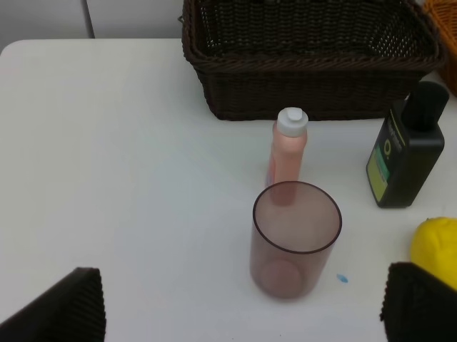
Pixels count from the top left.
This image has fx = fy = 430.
- Camera-to-dark basket range?
a) 18.7 inches b) 12.1 inches
- a
- For a two-finger grasp, how wide is the cup?
a) 0.8 inches b) 4.6 inches c) 1.4 inches d) 2.6 inches
- d
- Distance of the pink bottle from the lens?
a) 6.8 inches b) 4.4 inches c) 15.8 inches d) 10.4 inches
- c
- What's the depth to the cup?
a) 32.1 inches b) 14.7 inches
- b
